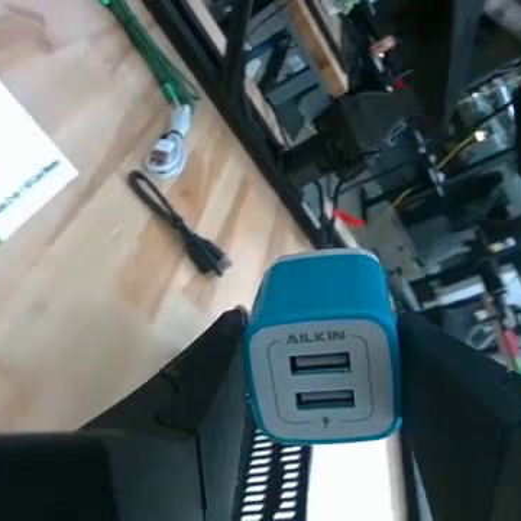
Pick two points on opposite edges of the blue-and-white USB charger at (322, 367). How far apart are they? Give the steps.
Physical size ≈ 4.3 cm
Endpoints: (315, 252), (327, 441)
Size in the image = √((327 − 315)² + (441 − 252)²) = 189 px
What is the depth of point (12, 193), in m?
0.251
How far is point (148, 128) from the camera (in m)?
0.421
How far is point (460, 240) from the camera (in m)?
4.418
